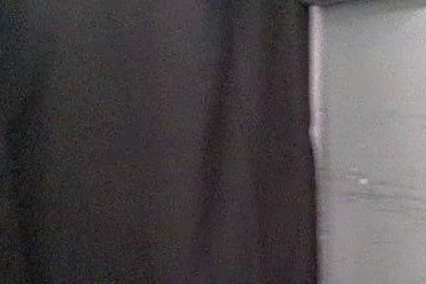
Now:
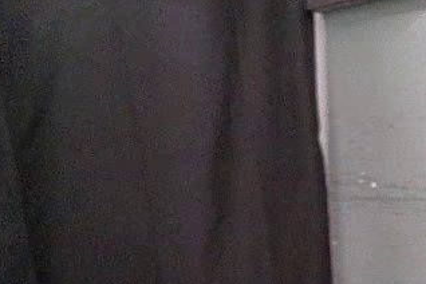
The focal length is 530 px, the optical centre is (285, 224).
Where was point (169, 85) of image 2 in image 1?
[163, 72]
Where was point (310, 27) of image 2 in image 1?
[306, 20]
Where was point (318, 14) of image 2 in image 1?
[315, 7]
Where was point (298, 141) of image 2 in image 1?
[290, 134]
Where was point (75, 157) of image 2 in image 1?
[66, 141]
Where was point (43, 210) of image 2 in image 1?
[32, 194]
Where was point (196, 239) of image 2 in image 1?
[185, 228]
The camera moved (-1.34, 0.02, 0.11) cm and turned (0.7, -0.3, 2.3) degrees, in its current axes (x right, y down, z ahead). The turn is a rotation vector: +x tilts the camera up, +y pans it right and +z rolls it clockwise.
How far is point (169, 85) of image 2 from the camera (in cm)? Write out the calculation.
Same point in image 1: (163, 72)
Lens distortion: small
Corrected for the turn = (163, 72) rotated by (-0.7, 0.3, -2.3) degrees = (160, 84)
Parallax in x = 160 - 169 = -9 px, too small to triangulate
Depth: about 84.0 cm
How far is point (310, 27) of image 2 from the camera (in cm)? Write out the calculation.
Same point in image 1: (306, 20)
Lens distortion: small
Corrected for the turn = (306, 20) rotated by (-0.7, 0.3, -2.3) degrees = (301, 27)
Parallax in x = 301 - 310 = -9 px, too small to triangulate
Depth: about 89.9 cm
